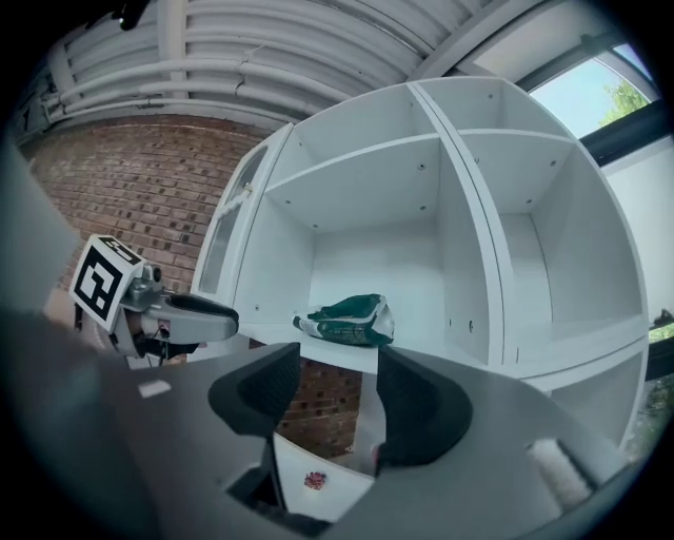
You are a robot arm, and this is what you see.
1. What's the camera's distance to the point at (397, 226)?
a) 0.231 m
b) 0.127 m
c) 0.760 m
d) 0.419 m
d)
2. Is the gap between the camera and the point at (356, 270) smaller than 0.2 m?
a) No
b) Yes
a)
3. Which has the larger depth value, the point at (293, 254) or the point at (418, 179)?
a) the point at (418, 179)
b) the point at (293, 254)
b)
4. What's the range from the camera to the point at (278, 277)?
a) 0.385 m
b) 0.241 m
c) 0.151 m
a)
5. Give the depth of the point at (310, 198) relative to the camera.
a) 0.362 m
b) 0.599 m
a)
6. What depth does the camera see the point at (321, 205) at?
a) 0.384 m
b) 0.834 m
a)
